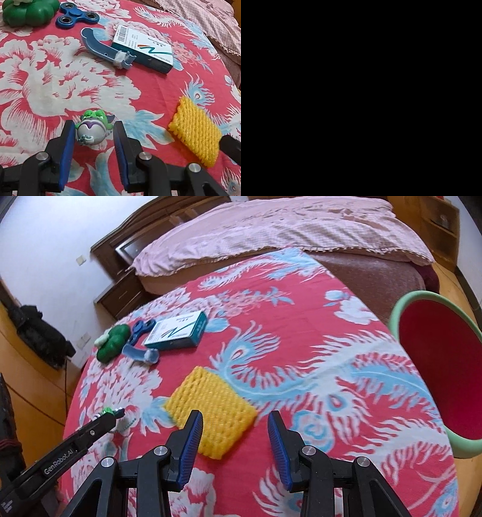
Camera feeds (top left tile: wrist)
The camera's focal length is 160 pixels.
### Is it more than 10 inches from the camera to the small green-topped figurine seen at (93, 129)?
Nope

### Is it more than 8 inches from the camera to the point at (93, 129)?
Nope

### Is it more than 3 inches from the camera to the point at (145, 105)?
Yep

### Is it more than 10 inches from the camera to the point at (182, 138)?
Nope

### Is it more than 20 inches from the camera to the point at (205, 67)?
Nope

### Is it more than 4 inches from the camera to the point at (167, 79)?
Yep

